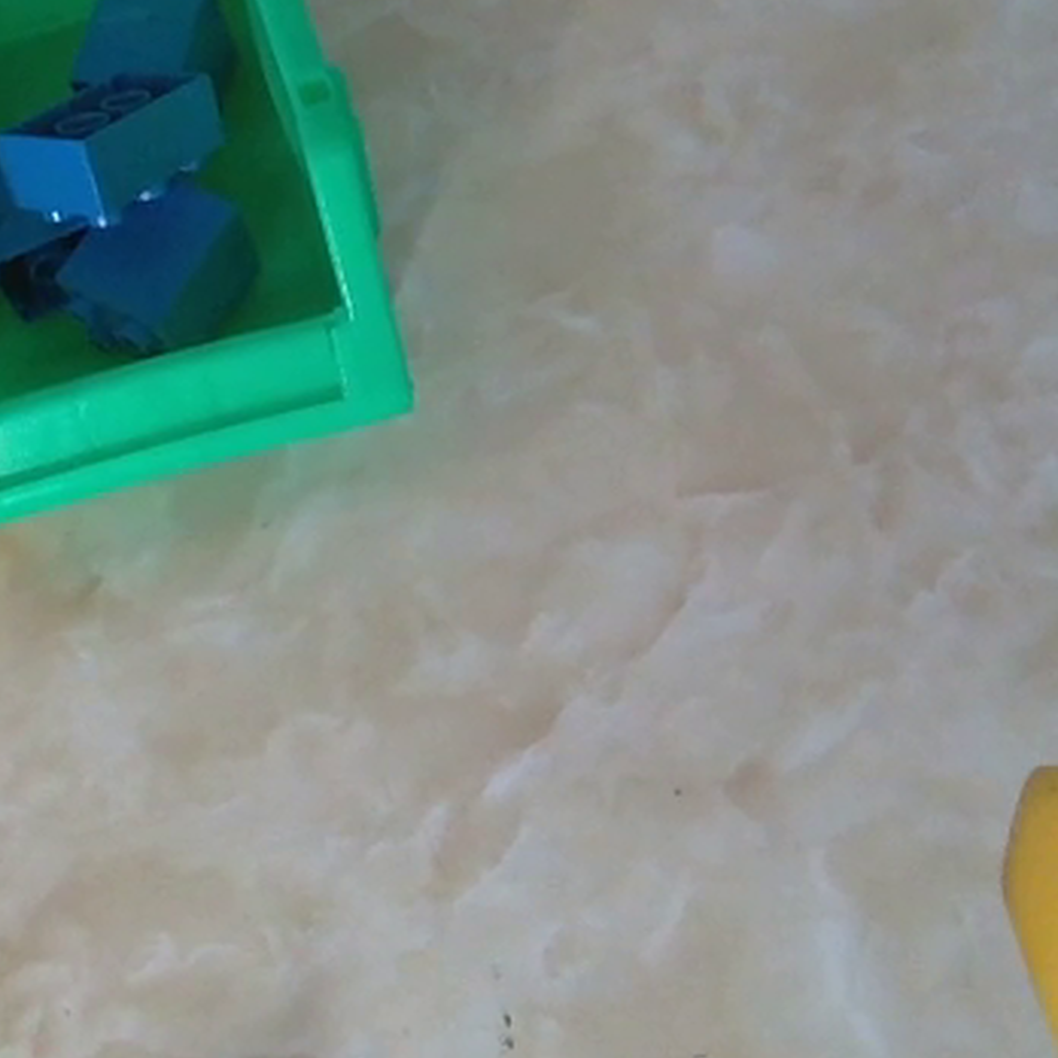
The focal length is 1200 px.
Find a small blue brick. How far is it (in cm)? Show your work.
Location: (159, 22)
Edge pixels: (88, 29), (230, 35)
Size in the image = sqrt((230 - 88)^2 + (35 - 29)^2) = 142 px
Real size: about 4.0 cm
Distance = focal length * real size / size in the image = 1200 * 4.0 / 142 = 33.8 cm
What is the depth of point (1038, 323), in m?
0.305
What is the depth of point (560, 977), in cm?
25.8
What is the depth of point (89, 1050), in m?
0.263
